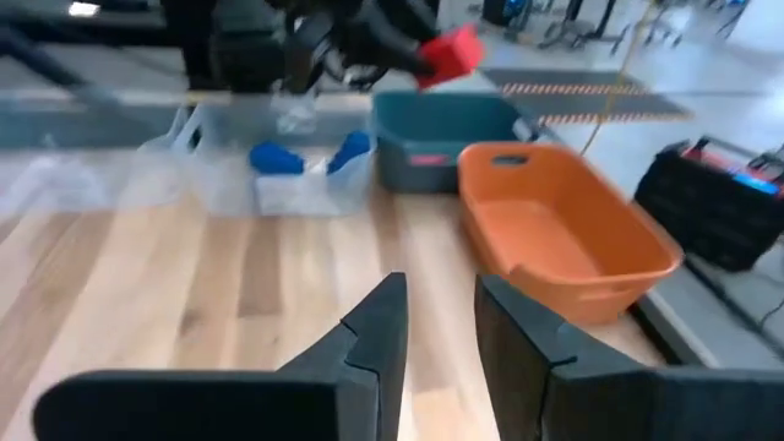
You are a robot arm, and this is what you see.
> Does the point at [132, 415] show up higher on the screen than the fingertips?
no
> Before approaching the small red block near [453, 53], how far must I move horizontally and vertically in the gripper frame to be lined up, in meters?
0.03 m to the right, then 0.07 m up
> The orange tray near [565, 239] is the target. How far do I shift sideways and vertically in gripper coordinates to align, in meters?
0.18 m to the right, then 0.12 m down
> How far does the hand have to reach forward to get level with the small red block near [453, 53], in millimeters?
roughly 248 mm
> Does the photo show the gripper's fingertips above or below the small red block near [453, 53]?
below
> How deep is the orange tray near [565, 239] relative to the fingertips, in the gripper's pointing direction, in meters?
roughly 0.32 m
